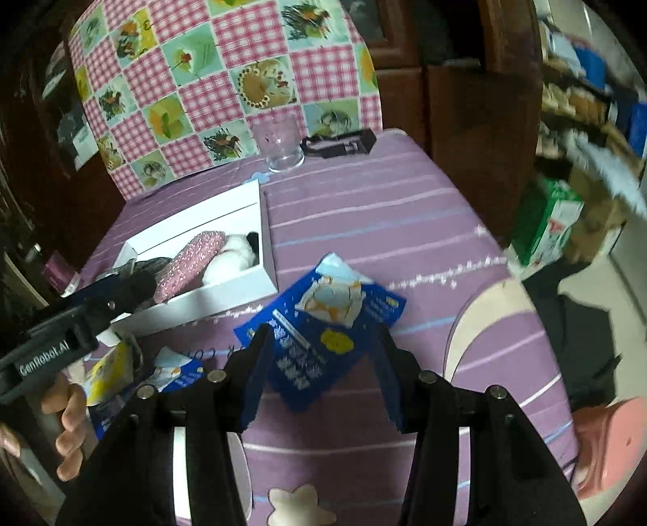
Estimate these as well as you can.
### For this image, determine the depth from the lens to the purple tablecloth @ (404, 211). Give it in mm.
The purple tablecloth @ (404, 211) sits about 283 mm away.

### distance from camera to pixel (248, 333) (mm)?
212 mm from the camera.

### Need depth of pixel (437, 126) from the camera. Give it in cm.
About 47.2 cm.

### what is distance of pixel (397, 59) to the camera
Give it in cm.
37.5 cm or so.

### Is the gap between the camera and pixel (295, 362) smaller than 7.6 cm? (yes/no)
no

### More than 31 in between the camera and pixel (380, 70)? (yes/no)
no

